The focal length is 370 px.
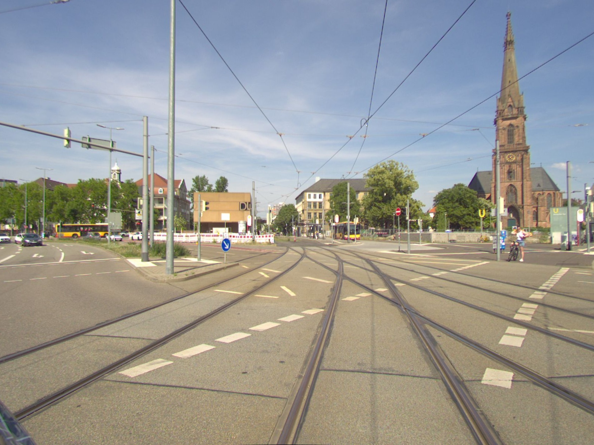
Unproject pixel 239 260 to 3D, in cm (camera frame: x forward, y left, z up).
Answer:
(2334, 364, -235)

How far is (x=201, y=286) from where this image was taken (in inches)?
432

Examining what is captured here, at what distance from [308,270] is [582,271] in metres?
11.4

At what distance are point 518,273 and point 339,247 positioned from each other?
1121 inches

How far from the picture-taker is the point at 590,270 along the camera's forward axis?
51.1 ft

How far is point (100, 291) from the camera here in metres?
10.3

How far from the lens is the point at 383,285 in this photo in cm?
1132

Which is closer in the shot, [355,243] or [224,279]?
[224,279]

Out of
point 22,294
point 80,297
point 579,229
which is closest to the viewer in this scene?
point 80,297

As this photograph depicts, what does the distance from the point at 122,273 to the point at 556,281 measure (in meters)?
16.1

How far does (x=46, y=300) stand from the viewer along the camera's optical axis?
9.20 metres

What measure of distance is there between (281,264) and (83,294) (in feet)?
34.6

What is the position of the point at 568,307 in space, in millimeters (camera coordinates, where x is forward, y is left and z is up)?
(7976, -5722, -1745)

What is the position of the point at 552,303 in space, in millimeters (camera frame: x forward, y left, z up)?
(8486, -5746, -1761)

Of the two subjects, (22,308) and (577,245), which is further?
(577,245)

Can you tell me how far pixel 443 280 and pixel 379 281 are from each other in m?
2.26

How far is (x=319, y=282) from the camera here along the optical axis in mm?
12166

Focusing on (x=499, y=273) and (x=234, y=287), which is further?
(x=499, y=273)

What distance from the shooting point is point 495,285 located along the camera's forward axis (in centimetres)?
1154

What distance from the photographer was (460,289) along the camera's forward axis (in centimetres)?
1064

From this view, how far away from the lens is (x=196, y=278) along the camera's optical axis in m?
12.2

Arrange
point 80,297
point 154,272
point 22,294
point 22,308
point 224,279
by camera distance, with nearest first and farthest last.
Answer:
point 22,308 → point 80,297 → point 22,294 → point 224,279 → point 154,272

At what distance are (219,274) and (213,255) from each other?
15.7m
